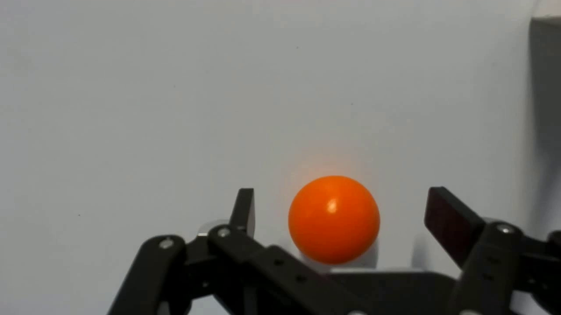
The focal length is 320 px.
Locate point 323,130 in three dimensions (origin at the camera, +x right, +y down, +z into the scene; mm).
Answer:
(25, -17, 192)

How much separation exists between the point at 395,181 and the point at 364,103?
0.054 m

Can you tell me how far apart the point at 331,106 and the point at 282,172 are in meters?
0.051

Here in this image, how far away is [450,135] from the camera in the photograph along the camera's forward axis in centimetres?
18.8

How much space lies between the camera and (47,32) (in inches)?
7.17

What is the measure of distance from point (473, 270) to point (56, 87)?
0.228 m

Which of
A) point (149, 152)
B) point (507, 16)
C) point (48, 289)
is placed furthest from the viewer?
point (48, 289)

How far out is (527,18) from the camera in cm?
16.4

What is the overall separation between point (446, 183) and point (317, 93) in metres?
0.097

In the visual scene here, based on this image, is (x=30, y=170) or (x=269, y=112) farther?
(x=30, y=170)

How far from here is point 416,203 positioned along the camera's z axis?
20.4 cm

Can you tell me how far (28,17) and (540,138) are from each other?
29.8 cm

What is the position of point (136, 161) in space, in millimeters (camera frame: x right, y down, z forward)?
(-95, 2, 209)

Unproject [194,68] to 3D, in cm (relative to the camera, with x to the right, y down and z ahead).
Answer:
(-5.0, -5.2, 18.5)

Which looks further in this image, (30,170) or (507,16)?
(30,170)

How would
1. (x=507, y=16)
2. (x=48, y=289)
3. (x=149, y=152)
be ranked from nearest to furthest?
(x=507, y=16), (x=149, y=152), (x=48, y=289)

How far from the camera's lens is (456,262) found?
13.4 centimetres

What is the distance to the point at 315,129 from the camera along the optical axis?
192mm

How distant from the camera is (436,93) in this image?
0.591ft

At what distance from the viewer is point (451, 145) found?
7.47 inches

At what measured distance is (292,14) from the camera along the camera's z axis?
0.171 metres

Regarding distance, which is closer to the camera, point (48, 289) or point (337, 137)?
point (337, 137)

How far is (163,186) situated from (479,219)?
179mm
